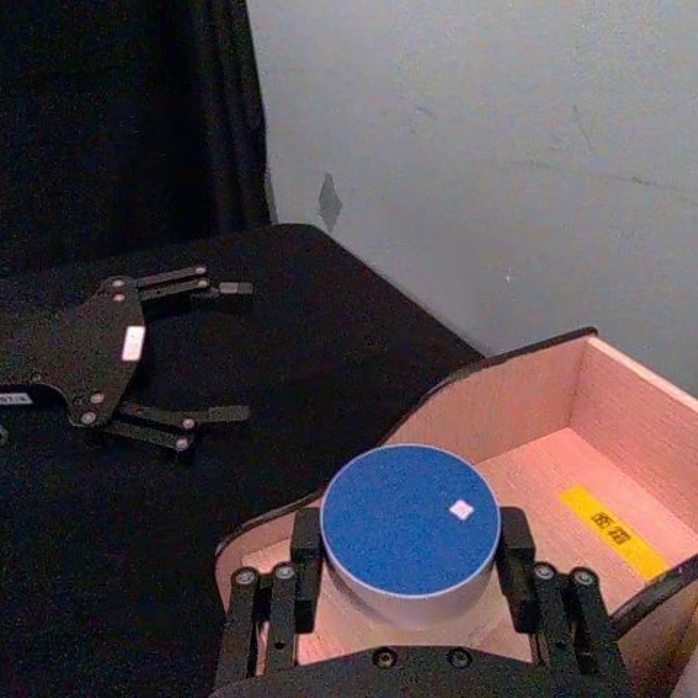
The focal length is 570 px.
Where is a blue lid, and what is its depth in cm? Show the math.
Location: (410, 515)
Opposite edges: (322, 520), (499, 520)
Apparent size = 499 - 322 = 177 px
Actual size ~ 4.6 cm
Depth = focal length * actual size / apparent size = 570 * 4.6 / 177 = 14.8 cm
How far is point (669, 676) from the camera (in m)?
0.197
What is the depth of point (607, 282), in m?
0.367
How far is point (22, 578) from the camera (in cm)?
31.9
